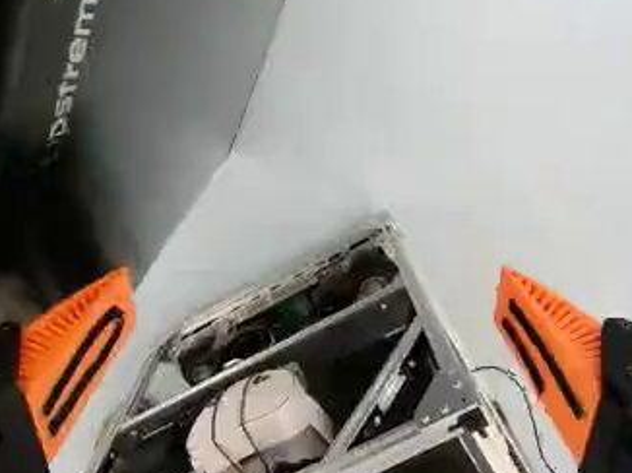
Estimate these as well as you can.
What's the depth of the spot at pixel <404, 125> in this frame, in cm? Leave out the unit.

88.6

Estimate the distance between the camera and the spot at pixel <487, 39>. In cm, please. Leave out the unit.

83.0

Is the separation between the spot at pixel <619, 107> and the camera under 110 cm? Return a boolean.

True

